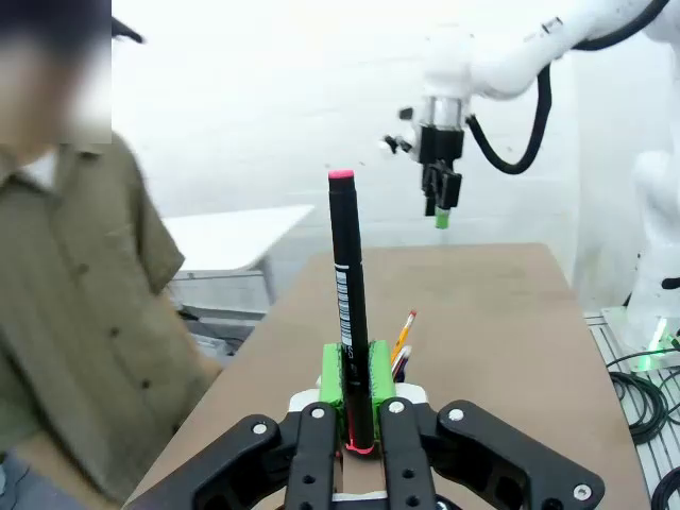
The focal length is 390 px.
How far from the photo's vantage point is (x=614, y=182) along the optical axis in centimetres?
139.1

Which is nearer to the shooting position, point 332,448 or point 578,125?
point 332,448

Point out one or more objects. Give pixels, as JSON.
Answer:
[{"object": "dark pen", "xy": [345, 267]}]

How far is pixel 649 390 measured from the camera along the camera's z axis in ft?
1.723

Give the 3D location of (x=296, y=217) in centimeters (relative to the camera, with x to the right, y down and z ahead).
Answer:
(-14.5, -14.7, 129.1)

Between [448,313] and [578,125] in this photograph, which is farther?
[578,125]

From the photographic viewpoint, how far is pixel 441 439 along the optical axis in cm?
9.1

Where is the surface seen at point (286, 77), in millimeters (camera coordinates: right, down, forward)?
(-239, -820, 1578)

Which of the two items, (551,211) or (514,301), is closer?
(514,301)

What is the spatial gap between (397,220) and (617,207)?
106.0 centimetres

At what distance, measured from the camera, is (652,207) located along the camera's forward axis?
54.0 centimetres

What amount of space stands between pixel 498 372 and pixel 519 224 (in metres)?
1.314

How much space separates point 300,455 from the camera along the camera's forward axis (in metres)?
0.085

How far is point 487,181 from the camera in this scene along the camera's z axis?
5.182 feet

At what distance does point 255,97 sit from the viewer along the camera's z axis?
1663mm

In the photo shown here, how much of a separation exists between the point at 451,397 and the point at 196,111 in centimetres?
183.6

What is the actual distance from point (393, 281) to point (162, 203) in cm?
181.5

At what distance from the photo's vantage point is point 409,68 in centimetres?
143.6
